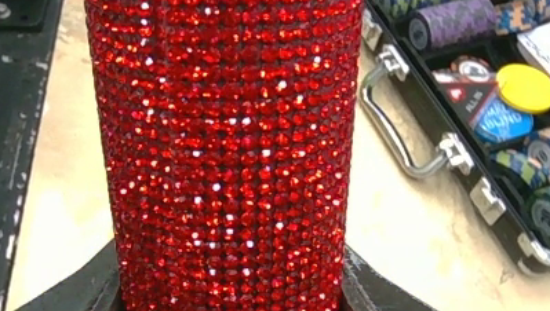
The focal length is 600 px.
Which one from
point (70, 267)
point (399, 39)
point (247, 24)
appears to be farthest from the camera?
point (399, 39)

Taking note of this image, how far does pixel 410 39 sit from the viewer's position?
1.766ft

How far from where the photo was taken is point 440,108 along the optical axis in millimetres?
468

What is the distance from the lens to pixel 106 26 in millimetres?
71

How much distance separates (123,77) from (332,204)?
3.3 centimetres

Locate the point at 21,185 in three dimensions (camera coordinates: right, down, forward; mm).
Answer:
(-189, 22, 432)

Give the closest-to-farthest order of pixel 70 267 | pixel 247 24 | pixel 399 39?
pixel 247 24, pixel 70 267, pixel 399 39

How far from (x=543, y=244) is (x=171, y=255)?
385mm

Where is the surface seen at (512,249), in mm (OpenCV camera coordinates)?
(166, 67, 429)

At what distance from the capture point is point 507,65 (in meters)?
0.53

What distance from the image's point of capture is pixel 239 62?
68 mm

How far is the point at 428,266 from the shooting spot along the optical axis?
43.2 centimetres

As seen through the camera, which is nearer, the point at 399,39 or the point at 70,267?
the point at 70,267

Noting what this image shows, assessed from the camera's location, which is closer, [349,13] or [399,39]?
[349,13]

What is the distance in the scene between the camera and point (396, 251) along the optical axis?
0.44 m

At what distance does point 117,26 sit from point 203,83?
0.041ft

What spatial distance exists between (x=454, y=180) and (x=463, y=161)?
0.117ft

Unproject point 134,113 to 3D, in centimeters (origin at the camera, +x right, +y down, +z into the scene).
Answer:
(-1.7, -0.5, 7.3)

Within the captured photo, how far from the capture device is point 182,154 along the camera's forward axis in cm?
7.2

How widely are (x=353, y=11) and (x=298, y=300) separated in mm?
40

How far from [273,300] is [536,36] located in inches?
20.67

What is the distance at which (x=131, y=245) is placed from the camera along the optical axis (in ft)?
0.27

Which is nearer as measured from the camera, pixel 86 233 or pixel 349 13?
pixel 349 13
